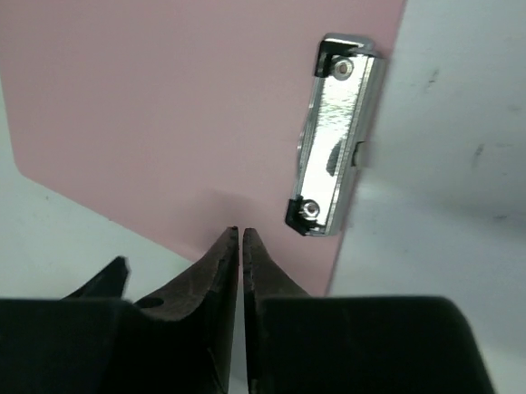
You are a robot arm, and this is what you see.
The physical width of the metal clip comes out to 1.1 inches.
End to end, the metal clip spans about 3.8 inches.
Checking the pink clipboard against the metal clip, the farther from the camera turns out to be the pink clipboard.
